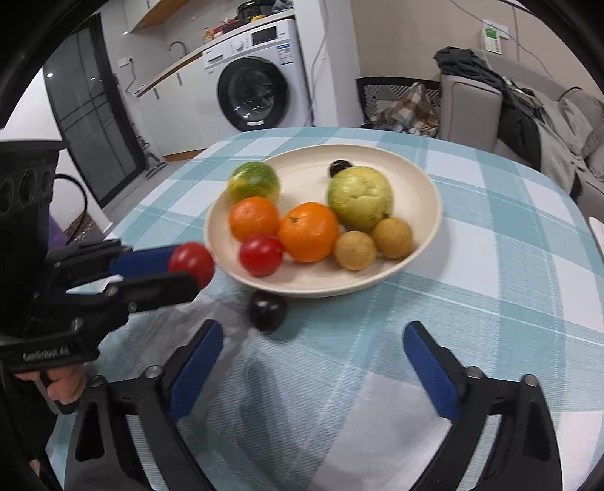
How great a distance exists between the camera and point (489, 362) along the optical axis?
9.9 centimetres

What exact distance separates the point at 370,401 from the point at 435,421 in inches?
1.54

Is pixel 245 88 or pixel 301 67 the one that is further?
pixel 245 88

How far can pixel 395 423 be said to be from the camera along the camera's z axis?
0.09 m

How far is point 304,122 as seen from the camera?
1.02 meters

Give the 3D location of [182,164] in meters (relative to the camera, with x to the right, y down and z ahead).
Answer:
(-1.148, -0.846, 1.674)

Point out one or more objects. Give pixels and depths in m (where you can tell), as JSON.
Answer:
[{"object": "plate", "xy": [427, 227]}, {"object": "washing machine", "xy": [257, 91], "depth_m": 1.149}]

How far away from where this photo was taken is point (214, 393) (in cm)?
11.6

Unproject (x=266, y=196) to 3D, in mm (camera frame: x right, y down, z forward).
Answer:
(-39, -54, 187)

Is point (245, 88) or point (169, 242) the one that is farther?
point (245, 88)

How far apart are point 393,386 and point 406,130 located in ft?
4.57

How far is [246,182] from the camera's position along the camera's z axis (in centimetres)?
17.5

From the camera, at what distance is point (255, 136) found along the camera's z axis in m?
0.40

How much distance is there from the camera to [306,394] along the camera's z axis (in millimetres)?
111

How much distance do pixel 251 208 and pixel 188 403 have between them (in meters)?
0.13

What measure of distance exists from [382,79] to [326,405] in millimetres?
1580

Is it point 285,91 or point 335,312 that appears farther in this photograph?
point 285,91

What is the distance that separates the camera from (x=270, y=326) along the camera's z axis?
129mm
